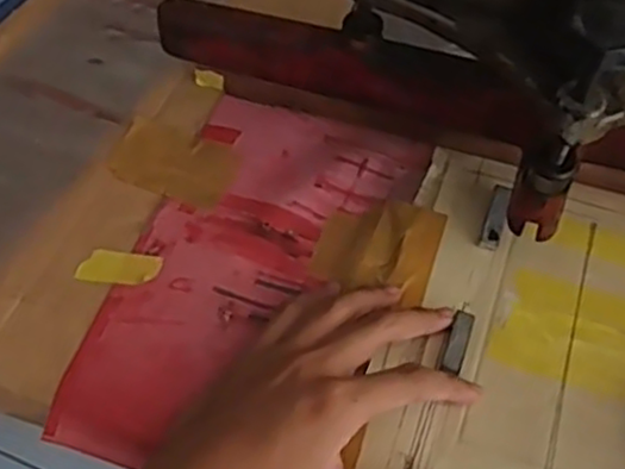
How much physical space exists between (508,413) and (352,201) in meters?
0.152

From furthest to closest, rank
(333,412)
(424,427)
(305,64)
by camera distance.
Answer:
(305,64)
(424,427)
(333,412)

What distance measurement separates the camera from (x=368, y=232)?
0.462m

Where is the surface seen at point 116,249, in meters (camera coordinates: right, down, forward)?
(-0.110, 0.008, 0.451)

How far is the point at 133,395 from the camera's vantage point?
1.324 ft

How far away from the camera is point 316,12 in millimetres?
569

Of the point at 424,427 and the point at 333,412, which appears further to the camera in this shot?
the point at 424,427

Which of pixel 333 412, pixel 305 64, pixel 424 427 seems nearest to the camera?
pixel 333 412

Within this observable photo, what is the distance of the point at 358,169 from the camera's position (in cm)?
49.1

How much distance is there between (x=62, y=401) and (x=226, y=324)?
0.297ft

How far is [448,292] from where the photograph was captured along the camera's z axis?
43.9 centimetres

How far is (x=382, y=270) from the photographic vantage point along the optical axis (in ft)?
1.462

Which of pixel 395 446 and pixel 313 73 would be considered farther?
pixel 313 73

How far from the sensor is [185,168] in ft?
1.602

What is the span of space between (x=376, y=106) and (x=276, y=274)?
0.125m

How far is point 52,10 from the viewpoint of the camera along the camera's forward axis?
22.55 inches

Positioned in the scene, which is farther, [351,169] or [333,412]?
[351,169]

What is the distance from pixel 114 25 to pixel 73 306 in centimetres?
22.9

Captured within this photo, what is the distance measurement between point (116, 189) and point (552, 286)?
0.257 meters

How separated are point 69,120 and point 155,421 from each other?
0.215m

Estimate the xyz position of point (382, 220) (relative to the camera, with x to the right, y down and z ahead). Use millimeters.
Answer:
(41, -8, 467)

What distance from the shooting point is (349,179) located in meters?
0.487

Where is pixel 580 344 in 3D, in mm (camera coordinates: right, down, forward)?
(140, 58, 422)
